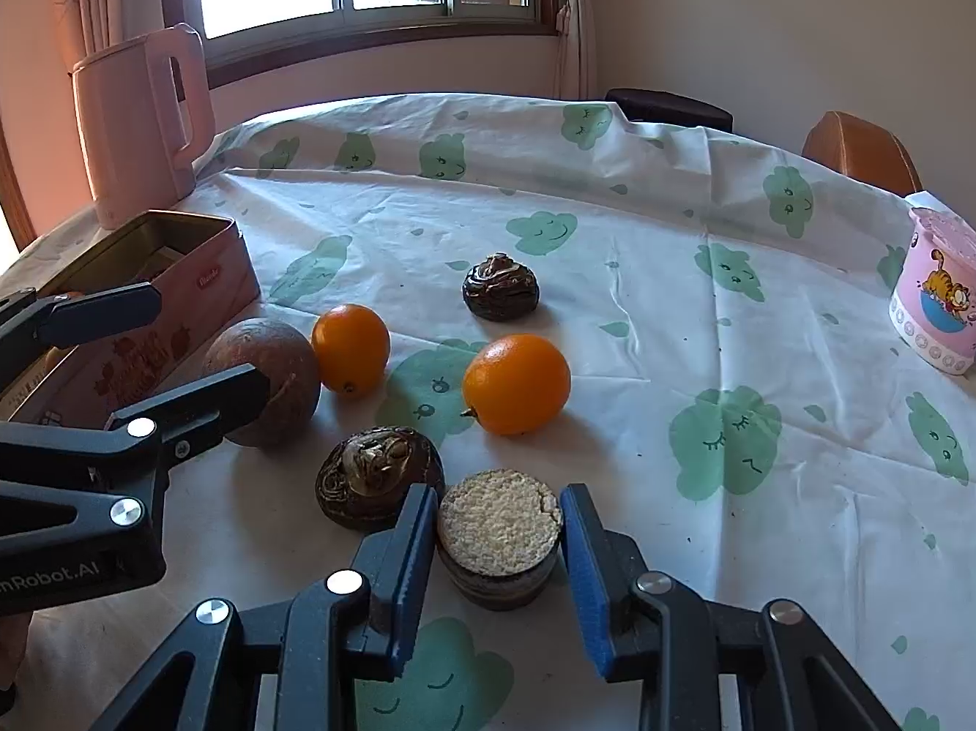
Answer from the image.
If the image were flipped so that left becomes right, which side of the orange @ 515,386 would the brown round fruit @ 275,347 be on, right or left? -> right
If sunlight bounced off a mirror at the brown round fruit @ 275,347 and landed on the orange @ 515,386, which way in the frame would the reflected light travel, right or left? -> right
